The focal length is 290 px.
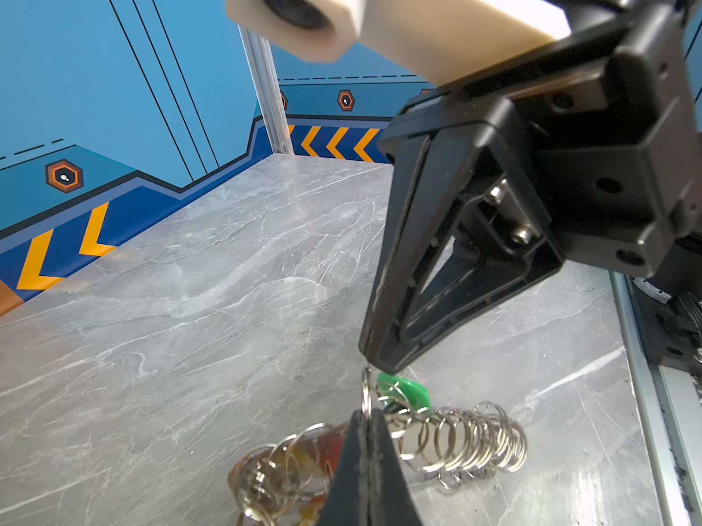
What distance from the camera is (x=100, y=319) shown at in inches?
15.35

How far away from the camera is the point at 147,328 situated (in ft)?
1.209

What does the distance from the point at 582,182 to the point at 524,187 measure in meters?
0.016

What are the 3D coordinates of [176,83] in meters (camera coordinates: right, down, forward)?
(-0.340, -0.330, 0.592)

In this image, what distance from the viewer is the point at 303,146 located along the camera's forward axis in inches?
32.44

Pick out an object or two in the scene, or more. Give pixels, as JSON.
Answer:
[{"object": "keys", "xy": [406, 389]}]

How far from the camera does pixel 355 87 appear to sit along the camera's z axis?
2.174 ft

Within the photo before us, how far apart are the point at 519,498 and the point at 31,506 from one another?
36.3 centimetres

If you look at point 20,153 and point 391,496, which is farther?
point 20,153

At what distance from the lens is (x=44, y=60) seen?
0.437 meters

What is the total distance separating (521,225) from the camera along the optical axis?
10.1cm

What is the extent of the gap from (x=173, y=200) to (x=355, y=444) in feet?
2.250

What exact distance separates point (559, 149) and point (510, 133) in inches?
0.58

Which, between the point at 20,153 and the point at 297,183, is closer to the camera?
the point at 20,153

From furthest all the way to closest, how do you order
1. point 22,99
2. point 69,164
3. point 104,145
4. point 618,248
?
point 104,145 → point 69,164 → point 22,99 → point 618,248

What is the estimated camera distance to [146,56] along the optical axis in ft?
1.775

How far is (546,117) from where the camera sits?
0.277 feet

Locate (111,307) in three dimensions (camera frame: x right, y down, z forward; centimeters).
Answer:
(-31.3, 5.4, 40.6)
